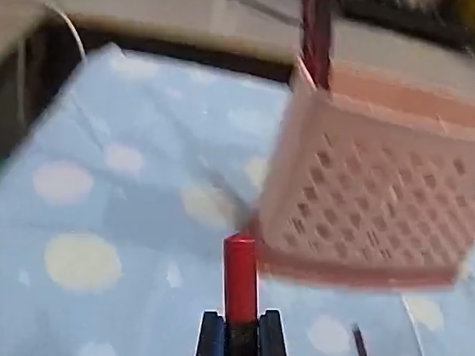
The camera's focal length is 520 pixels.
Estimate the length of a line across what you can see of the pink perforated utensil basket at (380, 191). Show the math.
Real size ≈ 15.4 cm
Opposite edges: (359, 286), (412, 86)
Apparent size = √((412 − 359)² + (286 − 86)²) = 207 px
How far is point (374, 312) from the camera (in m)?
0.369
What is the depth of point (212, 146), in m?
0.494
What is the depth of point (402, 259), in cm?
38.0
